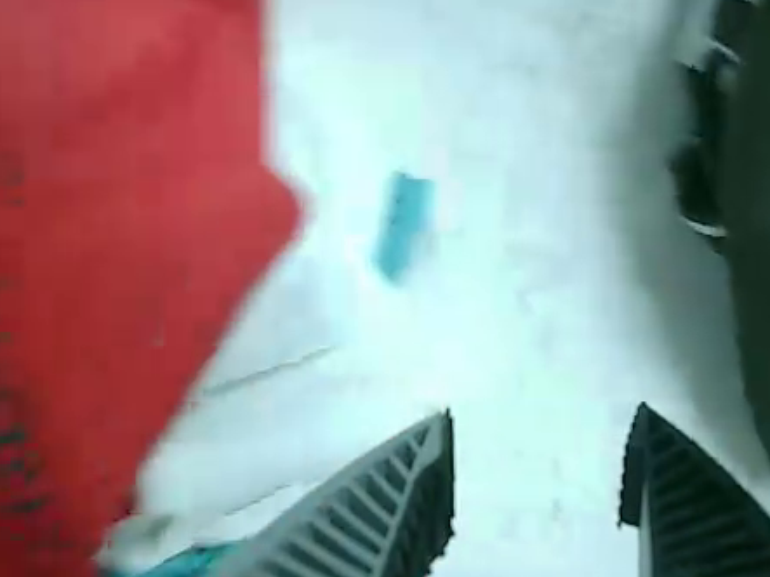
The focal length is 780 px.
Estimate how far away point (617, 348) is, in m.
0.246
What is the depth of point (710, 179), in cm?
23.1
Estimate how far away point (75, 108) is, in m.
0.201
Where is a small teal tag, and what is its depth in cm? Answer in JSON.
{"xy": [402, 221], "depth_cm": 24.4}
